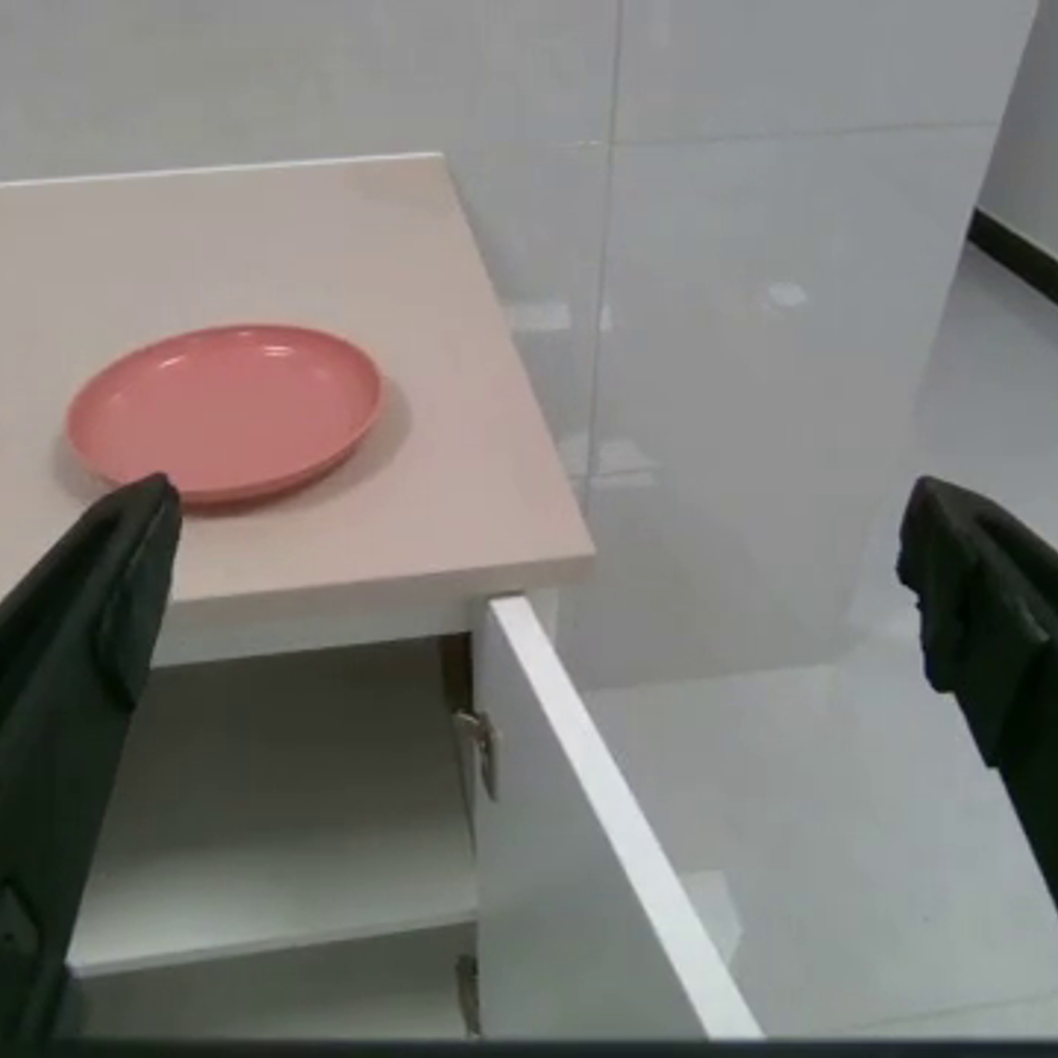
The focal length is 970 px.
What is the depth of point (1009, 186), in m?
2.180
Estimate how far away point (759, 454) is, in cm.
123.6
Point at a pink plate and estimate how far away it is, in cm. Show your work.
Pixel: (239, 407)
Endpoints: (68, 434), (380, 395)
Apparent size = √((380 - 68)² + (434 - 395)²) = 314 px
True size ≈ 16.6 cm
Depth = focal length · true size / apparent size = 970 · 16.6 / 314 = 51.3 cm
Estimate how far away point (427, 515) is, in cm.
47.5
